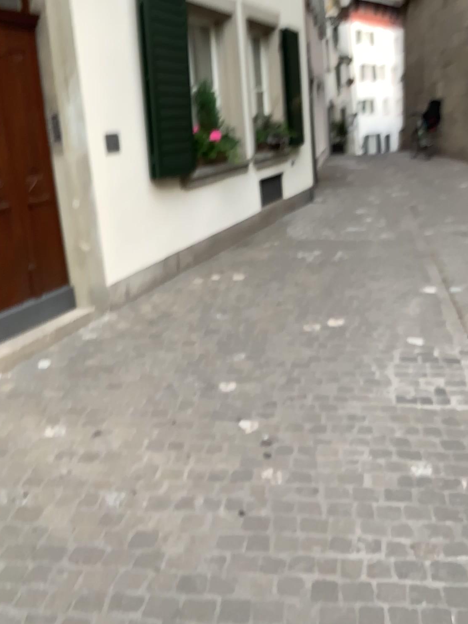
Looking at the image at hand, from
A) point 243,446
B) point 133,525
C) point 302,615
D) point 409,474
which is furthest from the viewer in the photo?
point 243,446

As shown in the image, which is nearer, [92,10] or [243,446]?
[243,446]

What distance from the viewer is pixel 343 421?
3.20 meters

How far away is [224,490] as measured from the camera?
2.69 metres

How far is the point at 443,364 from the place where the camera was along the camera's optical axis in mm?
3771

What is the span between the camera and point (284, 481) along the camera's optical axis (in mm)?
2735

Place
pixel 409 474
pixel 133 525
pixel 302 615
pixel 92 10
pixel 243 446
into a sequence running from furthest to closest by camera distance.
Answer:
pixel 92 10, pixel 243 446, pixel 409 474, pixel 133 525, pixel 302 615

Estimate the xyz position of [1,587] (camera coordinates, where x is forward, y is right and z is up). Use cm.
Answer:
(223, -74, -88)

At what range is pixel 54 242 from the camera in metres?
4.65

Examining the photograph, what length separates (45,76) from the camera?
439 cm

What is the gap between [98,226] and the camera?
4.91 metres

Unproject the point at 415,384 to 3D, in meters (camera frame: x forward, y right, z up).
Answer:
(3.56, 0.96, -0.38)

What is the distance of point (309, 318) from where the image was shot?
185 inches

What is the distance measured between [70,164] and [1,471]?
2.38 metres

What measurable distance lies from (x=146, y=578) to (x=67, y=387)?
1.70 m

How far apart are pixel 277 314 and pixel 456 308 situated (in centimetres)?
126

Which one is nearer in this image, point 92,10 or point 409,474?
point 409,474

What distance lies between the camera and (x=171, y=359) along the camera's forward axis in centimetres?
408

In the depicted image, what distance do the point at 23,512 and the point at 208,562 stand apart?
79 centimetres

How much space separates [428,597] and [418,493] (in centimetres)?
56

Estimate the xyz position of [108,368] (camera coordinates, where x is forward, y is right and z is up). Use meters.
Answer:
(3.98, -0.73, -0.33)

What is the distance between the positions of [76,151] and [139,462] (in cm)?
250

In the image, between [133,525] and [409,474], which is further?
[409,474]
